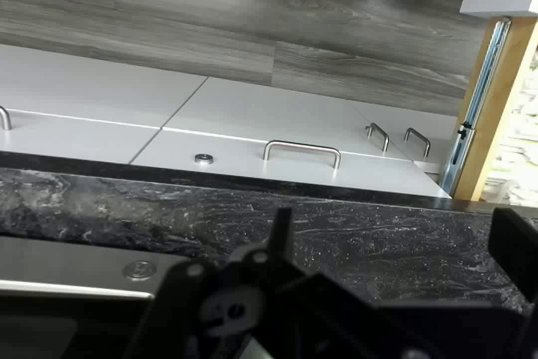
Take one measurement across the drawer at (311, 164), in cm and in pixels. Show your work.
Real span ≈ 41.3 cm
Opposite edges: (147, 146), (429, 177)
Span in pixels = √((429 - 147)² + (177 - 146)²) = 284 px
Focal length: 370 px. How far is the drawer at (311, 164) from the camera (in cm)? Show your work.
Depth = focal length · real span / span in pixels = 370 · 41.3 / 284 = 53.8 cm
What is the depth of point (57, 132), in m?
0.470
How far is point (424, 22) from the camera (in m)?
1.205
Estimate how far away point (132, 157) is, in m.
0.439
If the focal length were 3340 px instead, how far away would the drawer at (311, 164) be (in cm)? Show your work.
Depth = focal length · real span / span in pixels = 3340 · 41.3 / 284 = 485.7 cm
